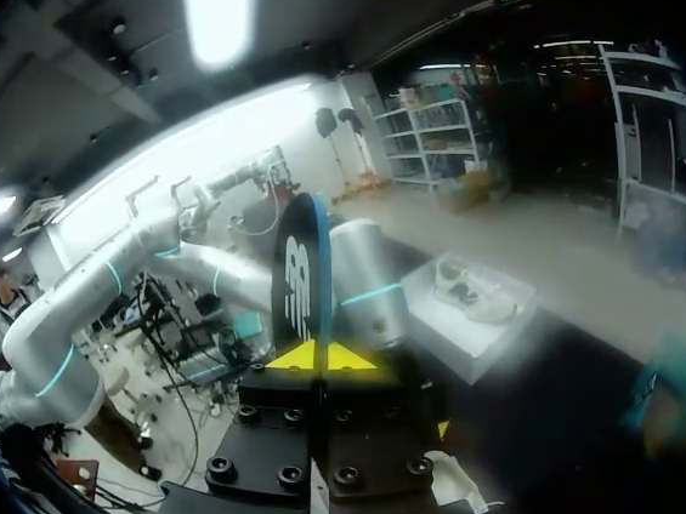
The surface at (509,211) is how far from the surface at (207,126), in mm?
4670 mm
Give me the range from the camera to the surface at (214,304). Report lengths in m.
2.13 m
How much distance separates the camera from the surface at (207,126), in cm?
344 cm
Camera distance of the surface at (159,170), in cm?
330 cm
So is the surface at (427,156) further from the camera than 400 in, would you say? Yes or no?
no
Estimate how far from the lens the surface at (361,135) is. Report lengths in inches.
178 in
